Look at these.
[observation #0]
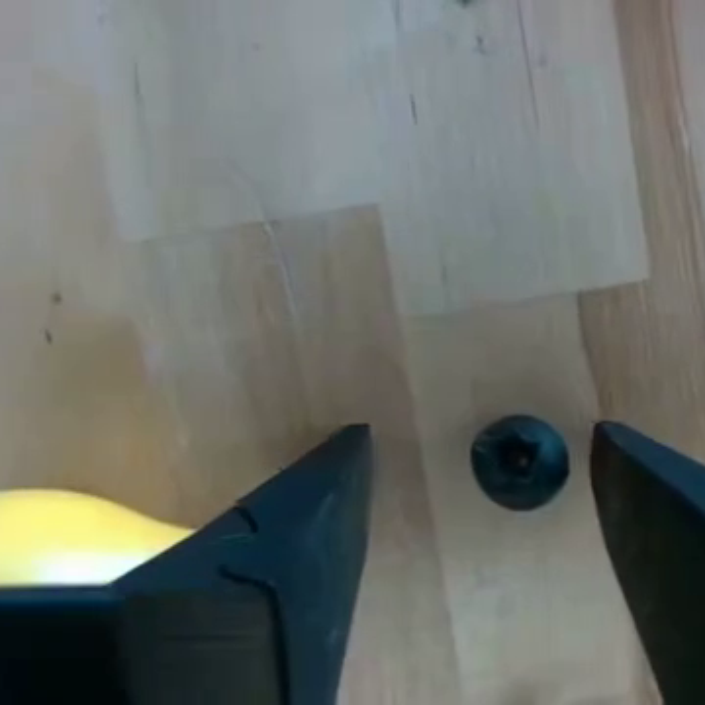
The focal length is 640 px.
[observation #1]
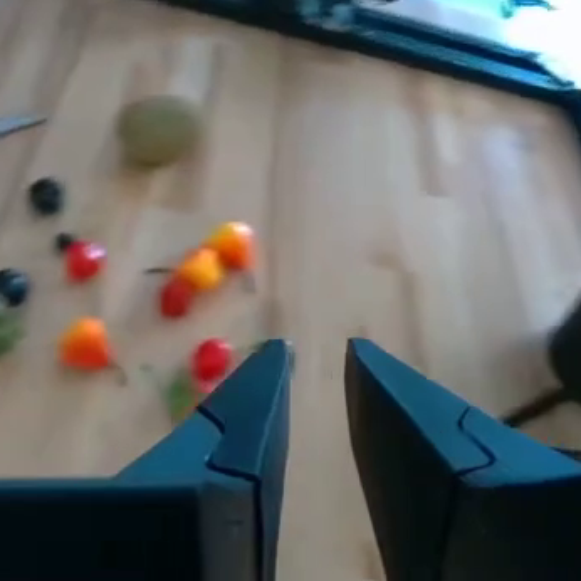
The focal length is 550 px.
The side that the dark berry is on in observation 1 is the left.
